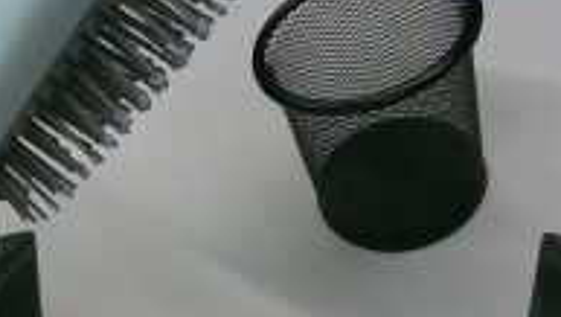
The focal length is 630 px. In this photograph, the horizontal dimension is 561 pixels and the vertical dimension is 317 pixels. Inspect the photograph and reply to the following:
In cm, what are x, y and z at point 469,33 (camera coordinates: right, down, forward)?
(6.6, -4.4, 23.7)

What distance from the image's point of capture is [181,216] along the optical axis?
0.355 meters

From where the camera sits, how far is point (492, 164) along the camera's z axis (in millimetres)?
316

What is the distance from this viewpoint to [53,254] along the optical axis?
1.195 ft

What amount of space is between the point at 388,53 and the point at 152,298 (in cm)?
16.7

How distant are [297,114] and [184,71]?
21.5cm

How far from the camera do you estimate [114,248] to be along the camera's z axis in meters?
0.353

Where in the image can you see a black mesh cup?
(376, 97)

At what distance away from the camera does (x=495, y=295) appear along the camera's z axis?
10.60 inches

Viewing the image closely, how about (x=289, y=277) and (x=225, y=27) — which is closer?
(x=289, y=277)

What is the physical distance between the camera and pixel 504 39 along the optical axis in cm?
37.2

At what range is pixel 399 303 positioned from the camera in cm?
27.9

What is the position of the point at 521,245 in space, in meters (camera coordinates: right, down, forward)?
(0.104, 0.039, 0.282)

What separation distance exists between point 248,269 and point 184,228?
0.052 meters

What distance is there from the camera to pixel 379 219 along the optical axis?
285mm

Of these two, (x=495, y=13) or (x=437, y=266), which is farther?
(x=495, y=13)

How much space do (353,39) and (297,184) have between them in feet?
0.286

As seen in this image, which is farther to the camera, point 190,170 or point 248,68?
point 248,68
